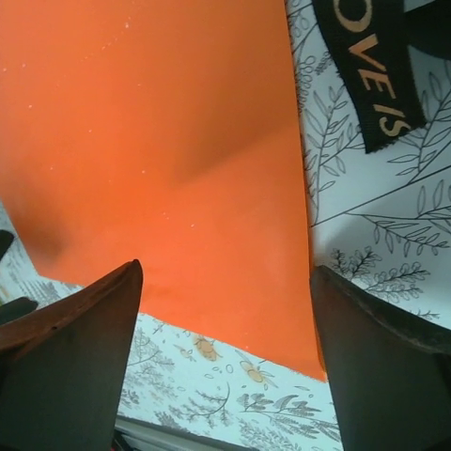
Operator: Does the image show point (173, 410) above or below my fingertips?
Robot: below
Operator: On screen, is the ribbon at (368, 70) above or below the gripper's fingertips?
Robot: above
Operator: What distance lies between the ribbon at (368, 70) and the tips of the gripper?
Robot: 3.4 inches
